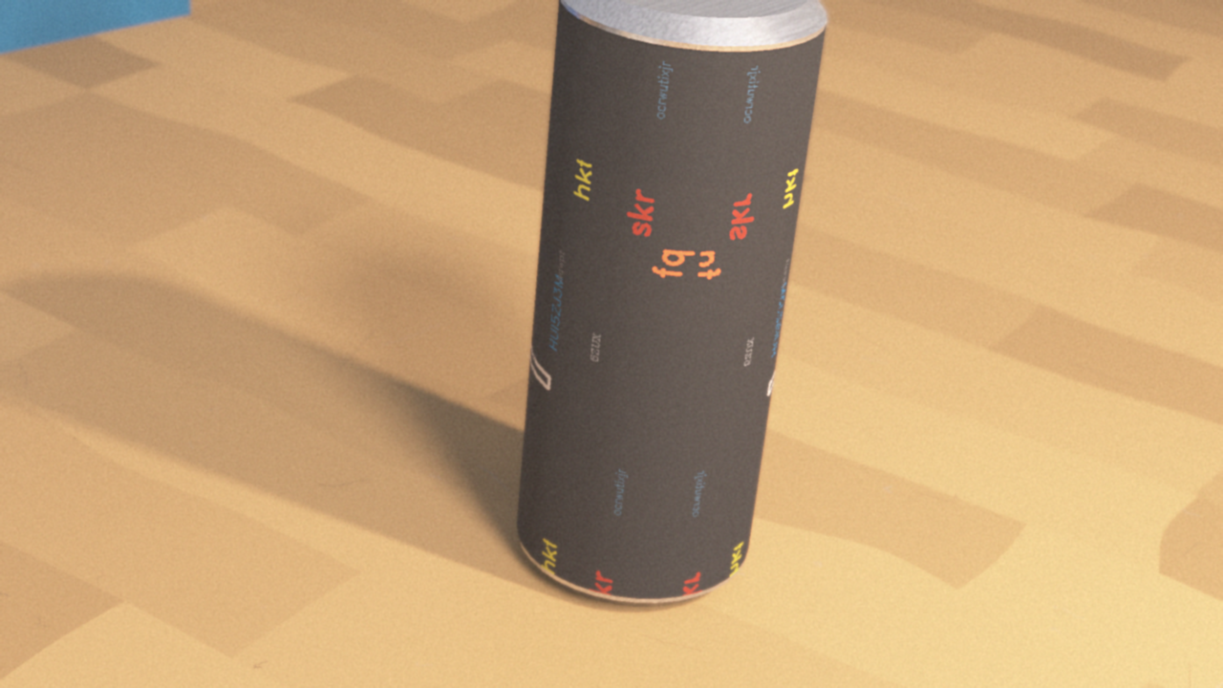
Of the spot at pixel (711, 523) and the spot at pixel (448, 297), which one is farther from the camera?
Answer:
The farther one is the spot at pixel (448, 297).
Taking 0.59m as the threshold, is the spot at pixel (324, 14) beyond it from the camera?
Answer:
yes
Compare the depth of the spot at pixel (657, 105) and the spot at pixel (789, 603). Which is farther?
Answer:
Farther: the spot at pixel (789, 603)
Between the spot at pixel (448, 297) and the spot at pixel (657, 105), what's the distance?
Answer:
It comes to 0.193m.
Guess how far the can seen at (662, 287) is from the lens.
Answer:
The camera is 0.372m from the can seen at (662, 287).
